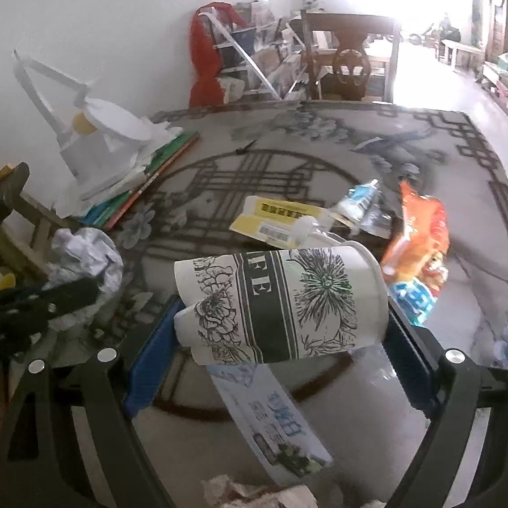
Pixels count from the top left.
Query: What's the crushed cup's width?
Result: It measures about 44mm.
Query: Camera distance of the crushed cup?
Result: Approximately 99mm.
